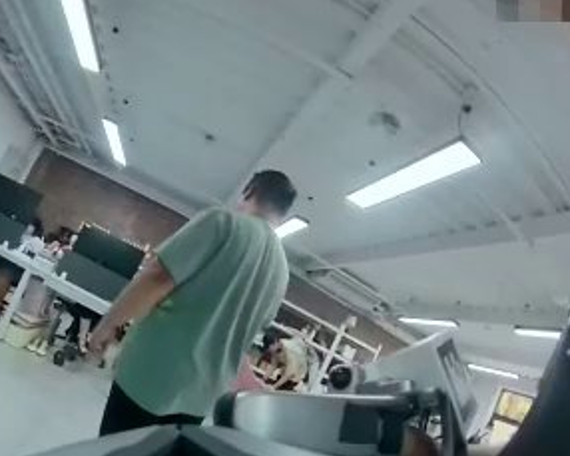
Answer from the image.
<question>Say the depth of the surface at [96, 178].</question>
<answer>13.3 feet.</answer>
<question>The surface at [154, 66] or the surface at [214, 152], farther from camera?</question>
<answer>The surface at [214, 152].</answer>
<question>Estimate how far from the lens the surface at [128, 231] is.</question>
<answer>13.4 feet.</answer>
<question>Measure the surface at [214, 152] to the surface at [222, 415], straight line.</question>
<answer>11.9 feet.</answer>
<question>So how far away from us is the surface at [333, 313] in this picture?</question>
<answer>16.8 feet.</answer>
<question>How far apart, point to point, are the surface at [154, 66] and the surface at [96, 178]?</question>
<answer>8.0 feet.</answer>
